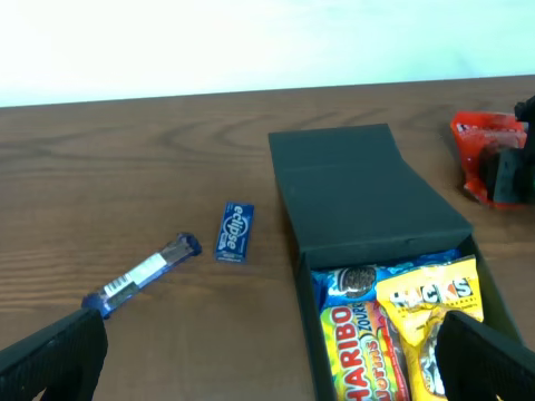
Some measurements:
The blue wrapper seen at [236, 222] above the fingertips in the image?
yes

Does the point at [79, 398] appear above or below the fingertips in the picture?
below

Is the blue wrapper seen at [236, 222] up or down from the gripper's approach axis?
down

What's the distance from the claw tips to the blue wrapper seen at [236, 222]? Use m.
0.37 meters

